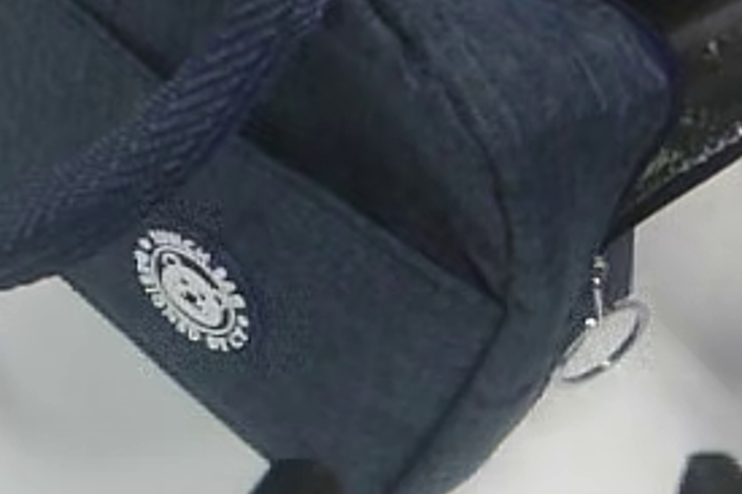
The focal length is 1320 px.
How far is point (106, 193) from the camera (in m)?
0.210
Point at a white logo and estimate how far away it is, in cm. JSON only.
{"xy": [192, 290], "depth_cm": 31.5}
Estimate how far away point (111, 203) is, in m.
0.212
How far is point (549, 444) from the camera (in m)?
0.398
